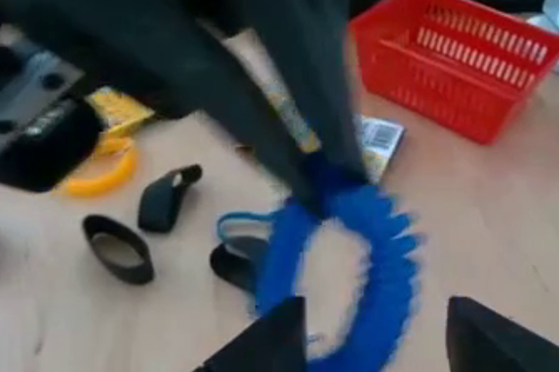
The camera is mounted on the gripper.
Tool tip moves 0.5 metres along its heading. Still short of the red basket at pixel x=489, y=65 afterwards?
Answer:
no
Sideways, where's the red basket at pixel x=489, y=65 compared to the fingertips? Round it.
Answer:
right 13 centimetres
